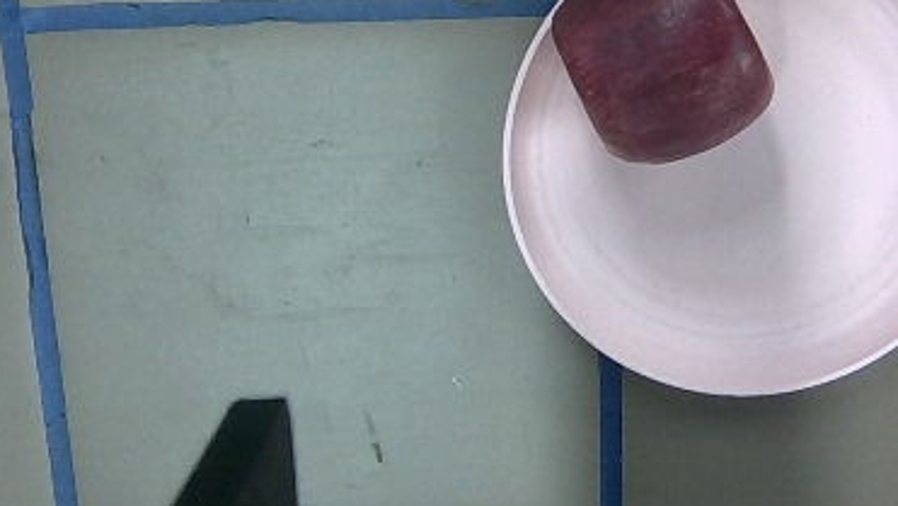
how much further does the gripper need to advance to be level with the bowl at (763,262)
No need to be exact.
0.31 m
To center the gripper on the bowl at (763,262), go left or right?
right
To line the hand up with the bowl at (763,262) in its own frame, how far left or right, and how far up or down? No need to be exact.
right 0.07 m, down 0.07 m
